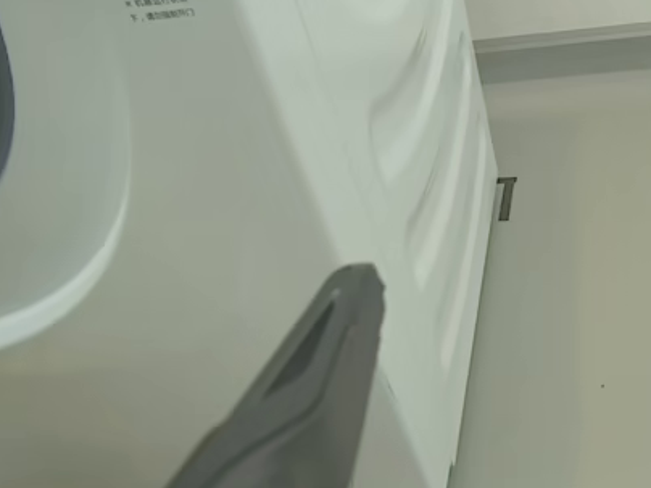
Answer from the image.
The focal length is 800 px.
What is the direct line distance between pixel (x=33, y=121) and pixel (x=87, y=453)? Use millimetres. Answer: 267 mm
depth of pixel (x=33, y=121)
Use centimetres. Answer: 44.1 cm
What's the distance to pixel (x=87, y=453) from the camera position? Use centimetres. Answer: 61.4 cm
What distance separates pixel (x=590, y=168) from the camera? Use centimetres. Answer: 86.4 cm
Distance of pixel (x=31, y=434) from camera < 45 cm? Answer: No
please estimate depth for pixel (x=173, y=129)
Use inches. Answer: 15.6 in
